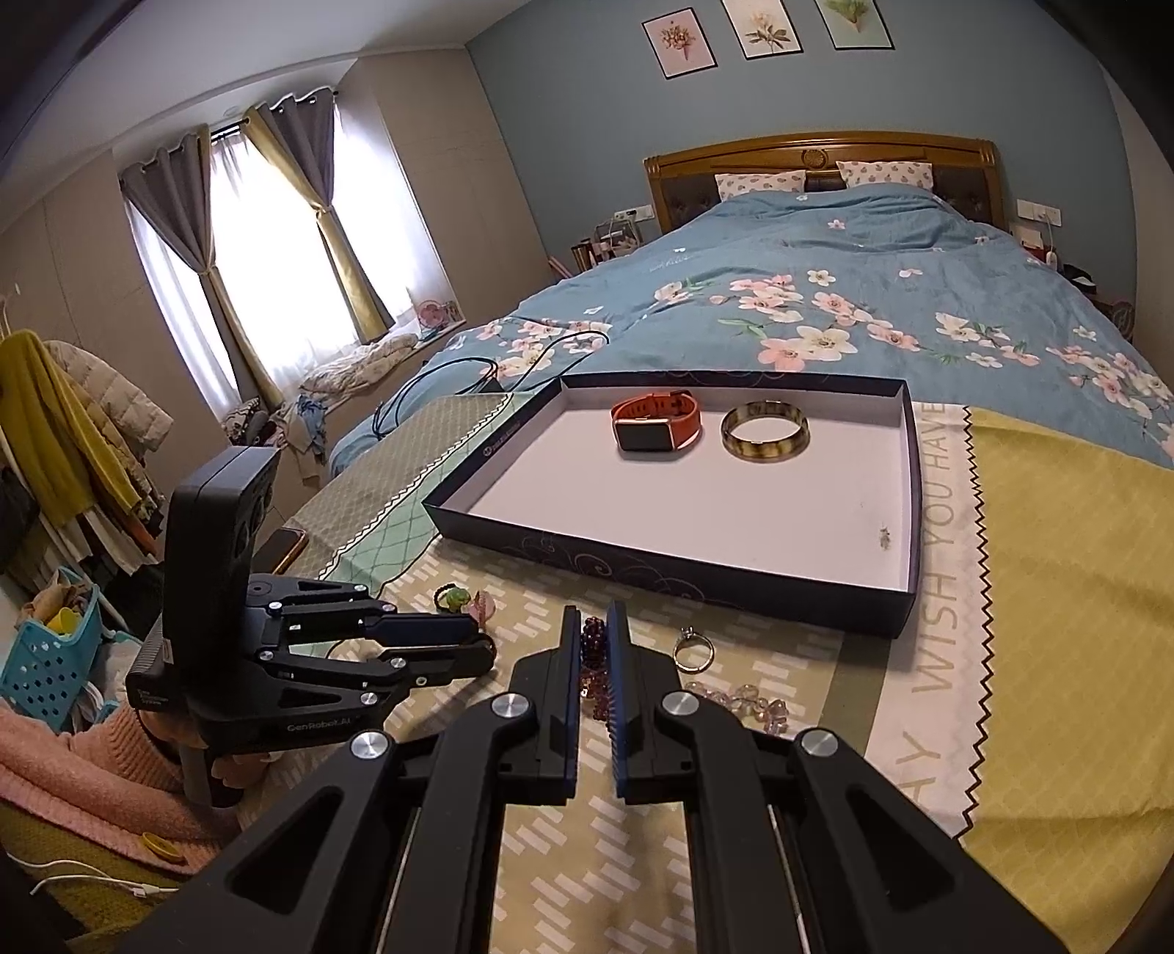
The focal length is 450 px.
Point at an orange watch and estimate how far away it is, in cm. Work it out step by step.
Position in the image: (650, 422)
Opposite edges: (613, 426), (700, 419)
Apparent size = sqrt((700 - 613)^2 + (426 - 419)^2) = 87 px
Physical size ≈ 6.2 cm
Distance = focal length * physical size / apparent size = 450 * 6.2 / 87 = 32.1 cm
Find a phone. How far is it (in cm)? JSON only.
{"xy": [279, 551], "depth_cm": 37.7}
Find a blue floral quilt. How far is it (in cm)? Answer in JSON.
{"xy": [866, 279], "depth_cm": 72.1}
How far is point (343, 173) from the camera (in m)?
1.778
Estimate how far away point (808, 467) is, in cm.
25.5
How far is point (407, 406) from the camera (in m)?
0.941
